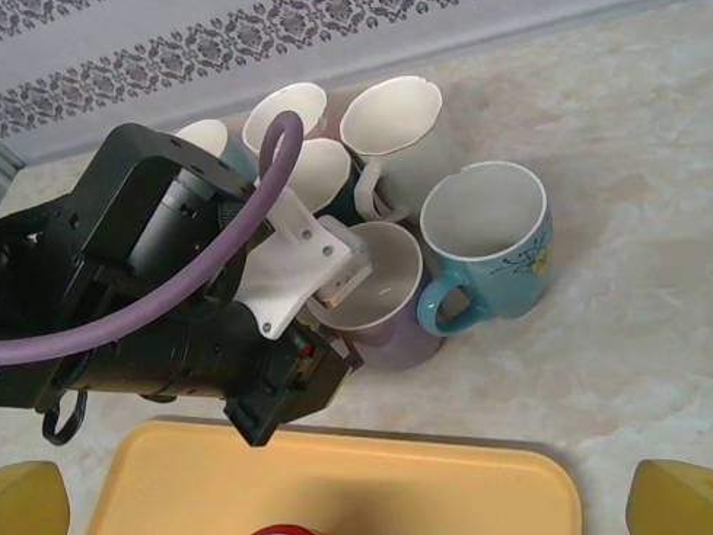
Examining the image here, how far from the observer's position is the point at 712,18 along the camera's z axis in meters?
0.528

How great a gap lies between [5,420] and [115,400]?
14.8 centimetres

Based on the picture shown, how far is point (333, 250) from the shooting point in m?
0.314

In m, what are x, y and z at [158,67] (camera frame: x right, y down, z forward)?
(-0.262, -0.263, 0.750)

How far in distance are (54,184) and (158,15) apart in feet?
1.006

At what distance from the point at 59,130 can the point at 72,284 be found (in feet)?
2.508

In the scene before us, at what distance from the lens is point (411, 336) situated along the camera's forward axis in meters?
0.402

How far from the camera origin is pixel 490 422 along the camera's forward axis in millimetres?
402

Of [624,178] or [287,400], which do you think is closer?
[287,400]

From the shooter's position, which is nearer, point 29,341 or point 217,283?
point 29,341

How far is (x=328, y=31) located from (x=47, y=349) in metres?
0.583

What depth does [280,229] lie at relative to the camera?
1.008 ft

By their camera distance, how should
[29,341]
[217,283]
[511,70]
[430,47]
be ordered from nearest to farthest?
[29,341], [217,283], [511,70], [430,47]

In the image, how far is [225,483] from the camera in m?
0.448

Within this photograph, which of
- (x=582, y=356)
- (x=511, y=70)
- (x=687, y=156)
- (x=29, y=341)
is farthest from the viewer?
(x=511, y=70)

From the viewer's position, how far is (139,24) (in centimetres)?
69.9

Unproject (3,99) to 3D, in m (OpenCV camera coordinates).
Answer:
(-0.521, -0.248, 0.831)

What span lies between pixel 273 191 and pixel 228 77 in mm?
595

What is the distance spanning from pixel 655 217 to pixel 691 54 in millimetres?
183

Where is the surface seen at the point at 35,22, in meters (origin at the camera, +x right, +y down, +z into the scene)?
(-0.406, -0.310, 0.713)

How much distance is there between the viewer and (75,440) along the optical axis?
53.7cm

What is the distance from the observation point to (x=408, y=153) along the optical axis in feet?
1.421

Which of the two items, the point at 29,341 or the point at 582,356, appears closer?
the point at 29,341
